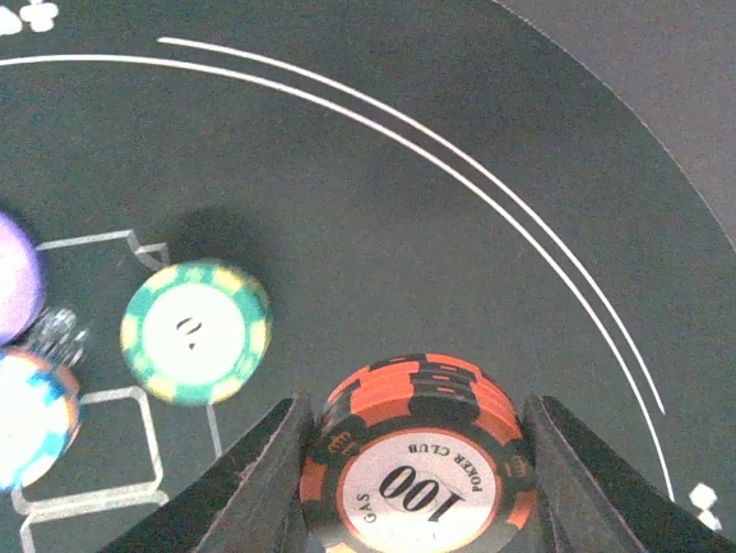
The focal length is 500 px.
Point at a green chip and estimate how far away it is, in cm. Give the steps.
Location: (197, 323)
Edges: (162, 397), (227, 266)
Apparent size = sqrt((227 - 162)^2 + (397 - 266)^2) = 146 px
Physical size ≈ 4.2 cm
Depth = focal length * physical size / apparent size = 500 * 4.2 / 146 = 14.4 cm
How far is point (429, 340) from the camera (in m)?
0.163
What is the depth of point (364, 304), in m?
0.161
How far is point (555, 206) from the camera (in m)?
0.162
